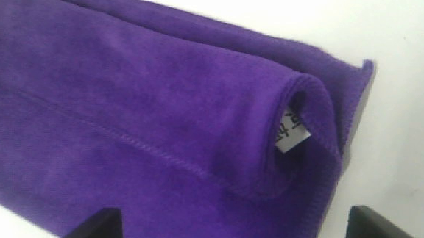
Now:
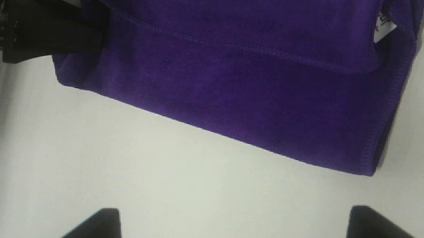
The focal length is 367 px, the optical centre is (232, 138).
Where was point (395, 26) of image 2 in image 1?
[309, 134]
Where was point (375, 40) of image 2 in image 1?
[283, 150]
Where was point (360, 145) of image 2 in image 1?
out of view
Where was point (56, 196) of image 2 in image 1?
out of view
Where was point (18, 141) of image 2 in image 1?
out of view
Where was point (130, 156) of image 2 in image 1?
out of view
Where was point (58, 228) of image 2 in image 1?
out of view
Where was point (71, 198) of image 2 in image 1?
out of view
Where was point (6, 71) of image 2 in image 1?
out of view
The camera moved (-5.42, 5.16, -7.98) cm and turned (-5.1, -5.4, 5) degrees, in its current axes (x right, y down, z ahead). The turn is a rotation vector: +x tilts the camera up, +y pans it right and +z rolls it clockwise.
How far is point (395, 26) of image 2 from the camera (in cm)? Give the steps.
Same point in image 1: (309, 134)
Lens distortion: small
Without the rotation = (309, 134) rotated by (5.1, 5.4, -5) degrees = (344, 92)
Disparity in y = 92 - 26 = 66 px
Pixels from centre = 92 - 138 = -46 px
Depth = (focal length × move down - pixels from centre × move ahead) / disparity = (367 × 5.16 - (-46) × (-7.98)) / 66 = (1893.72 - 367.08) / 66 = 1526.64 / 66 = 23.1 cm
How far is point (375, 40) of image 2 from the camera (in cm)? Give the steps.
Same point in image 1: (283, 150)
Lens distortion: small
Without the rotation = (283, 150) rotated by (5.1, 5.4, -5) degrees = (318, 111)
Disparity in y = 111 - 40 = 71 px
Pixels from centre = 111 - 138 = -27 px
Depth = (focal length × move down - pixels from centre × move ahead) / disparity = (367 × 5.16 - (-27) × (-7.98)) / 71 = (1893.72 - 215.46) / 71 = 1678.26 / 71 = 23.6 cm
